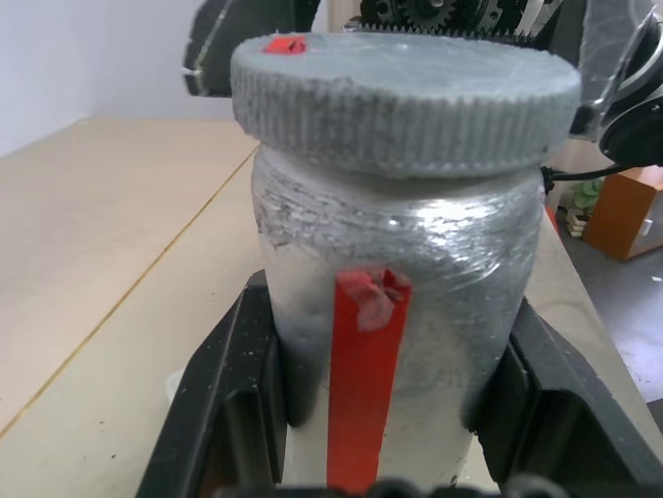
Range to pixel 7,321?

32.2 centimetres

From where this photo was taken, how far away is pixel 317,278?

5.7 centimetres

What's the depth to pixel 466,440?

7.8 centimetres

i need the depth for pixel 109,257

39.3 centimetres

